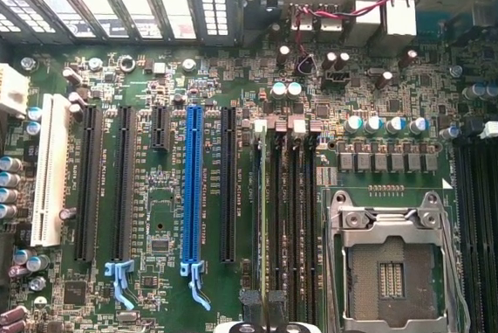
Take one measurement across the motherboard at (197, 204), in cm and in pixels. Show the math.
Actual size ~ 27.1 cm
Edge pixels: (2, 205), (457, 203)
Apparent size = sqrt((457 - 2)**2 + (205 - 203)**2) = 455 px
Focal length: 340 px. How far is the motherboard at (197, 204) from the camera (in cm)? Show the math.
Depth = focal length * actual size / apparent size = 340 * 27.1 / 455 = 20.3 cm
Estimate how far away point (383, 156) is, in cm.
20.8
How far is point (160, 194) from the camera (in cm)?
20.6
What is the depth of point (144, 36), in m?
0.21
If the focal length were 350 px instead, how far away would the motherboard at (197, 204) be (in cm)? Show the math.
Depth = focal length * actual size / apparent size = 350 * 27.1 / 455 = 20.8 cm
